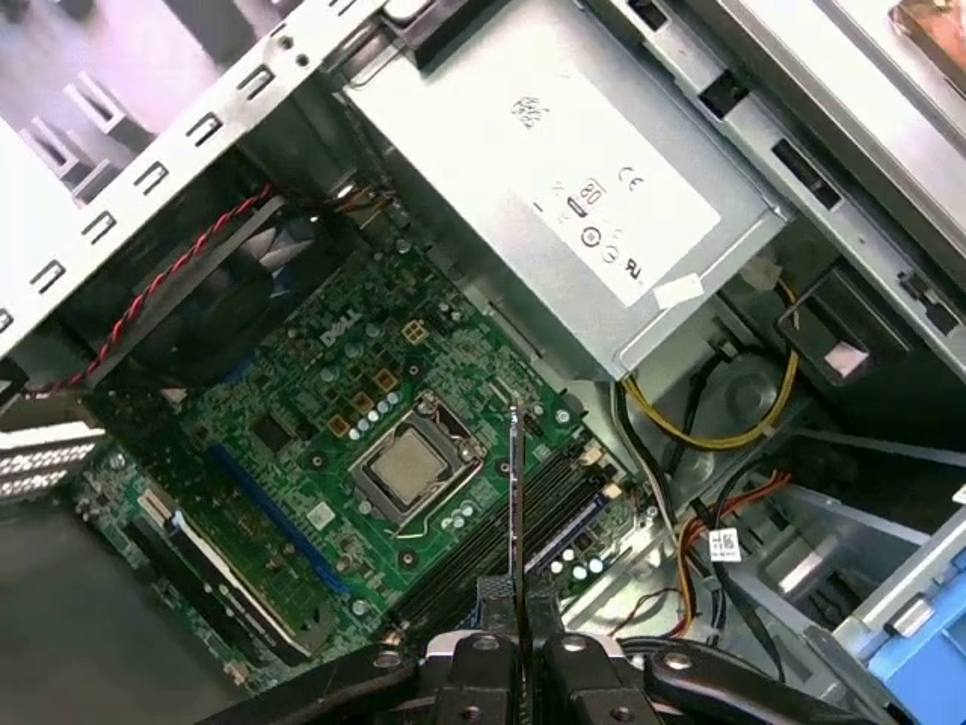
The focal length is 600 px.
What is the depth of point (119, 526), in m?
0.337
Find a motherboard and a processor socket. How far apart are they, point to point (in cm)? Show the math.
Motherboard: pixel (317, 497), depth ≈ 33.7 cm
Processor socket: pixel (427, 453), depth ≈ 33.2 cm
Offset in the image plane ≈ 6.8 cm
Depth offset = 33.7 - 33.2 = 0.5 cm
Distance = sqrt(offset in the image plane^2 + depth offset^2) = sqrt(6.8^2 + 0.5^2) = 6.8 cm
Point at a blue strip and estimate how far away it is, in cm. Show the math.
Location: (219, 456)
Edges: (211, 447), (347, 593)
Size in the image = sqrt((347 - 211)^2 + (593 - 447)^2) = 200 px
True size ≈ 11.1 cm
Depth = focal length * true size / size in the image = 600 * 11.1 / 200 = 33.3 cm
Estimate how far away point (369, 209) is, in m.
0.307
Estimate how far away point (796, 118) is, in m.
0.184
